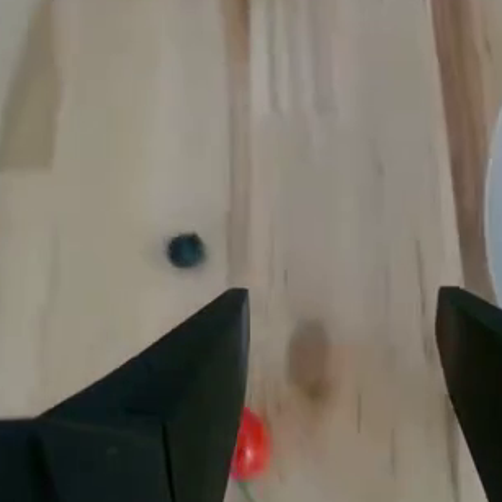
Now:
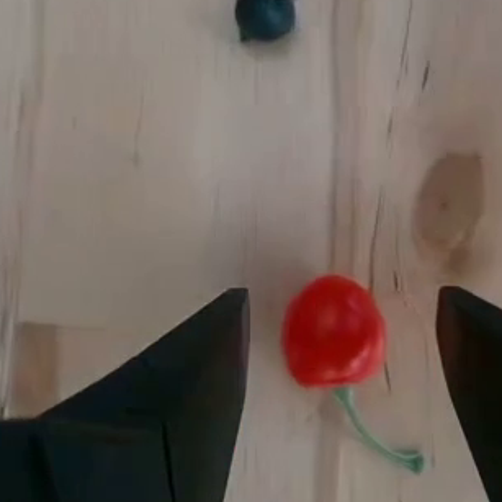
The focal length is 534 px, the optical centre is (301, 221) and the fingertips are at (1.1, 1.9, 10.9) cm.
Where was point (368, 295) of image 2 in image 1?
[262, 416]
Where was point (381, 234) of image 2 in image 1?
[267, 378]
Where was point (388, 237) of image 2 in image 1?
[271, 380]
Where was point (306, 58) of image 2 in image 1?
[213, 272]
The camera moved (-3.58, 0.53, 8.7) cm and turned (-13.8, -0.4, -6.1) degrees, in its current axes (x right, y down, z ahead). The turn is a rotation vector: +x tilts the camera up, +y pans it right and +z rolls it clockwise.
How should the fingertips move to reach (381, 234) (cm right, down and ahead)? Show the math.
In image 1: (267, 378)
Lens distortion: small
Corrected for the turn = (267, 378) rotated by (13.8, 0.4, 6.1) degrees = (263, 241)
Disparity in x = 263 - 381 = -118 px
Pixels from centre = 263 - 301 = -38 px
Depth = (focal length * move right - pixels from centre * move ahead) / disparity = (534 * (-3.58) - (-38) * 8.7) / (-118) = (-1911.72 - (-330.6)) / (-118) = -1581.12 / (-118) = 13.4 cm
Right of the camera = (x - centre x) * depth / focal length = (381 - 301) * 13.4 / 534 = 2.0 cm
Down from the camera = (y - centre y) * depth / focal length = (234 - 221) * 13.4 / 534 = 0.3 cm
Offset = (right, down, depth) - fingertips = (2.0, 0.3, 13.4) - (1.1, 1.9, 10.9) = (0.9, -1.6, 2.5) cm
Between the fingers? no
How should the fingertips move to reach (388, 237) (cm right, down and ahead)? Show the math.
In image 1: (271, 380)
Lens distortion: small
Corrected for the turn = (271, 380) rotated by (13.8, 0.4, 6.1) degrees = (267, 243)
Disparity in x = 267 - 388 = -121 px
Pixels from centre = 267 - 301 = -34 px
Depth = (focal length * move right - pixels from centre * move ahead) / disparity = (534 * (-3.58) - (-34) * 8.7) / (-121) = (-1911.72 - (-295.8)) / (-121) = -1615.92 / (-121) = 13.4 cm
Right of the camera = (x - centre x) * depth / focal length = (388 - 301) * 13.4 / 534 = 2.2 cm
Down from the camera = (y - centre y) * depth / focal length = (237 - 221) * 13.4 / 534 = 0.4 cm
Offset = (right, down, depth) - fingertips = (2.2, 0.4, 13.4) - (1.1, 1.9, 10.9) = (1.1, -1.5, 2.5) cm
Between the fingers? no
